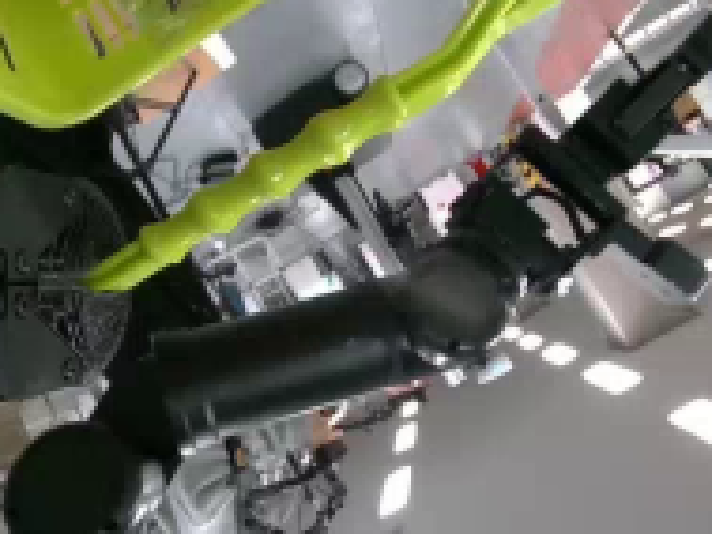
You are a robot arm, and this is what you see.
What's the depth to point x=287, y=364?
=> Roughly 36.7 centimetres
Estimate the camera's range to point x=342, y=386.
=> Roughly 38.0 centimetres
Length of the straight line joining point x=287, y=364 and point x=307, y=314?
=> Roughly 3.5 centimetres
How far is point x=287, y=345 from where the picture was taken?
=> Roughly 37.1 centimetres
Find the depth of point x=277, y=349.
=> Roughly 37.0 centimetres
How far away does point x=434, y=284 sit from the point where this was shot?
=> Roughly 39.2 centimetres
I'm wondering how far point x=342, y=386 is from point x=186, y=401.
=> Roughly 9.6 centimetres
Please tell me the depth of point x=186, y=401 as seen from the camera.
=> Roughly 35.4 centimetres
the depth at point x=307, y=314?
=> Roughly 38.5 centimetres
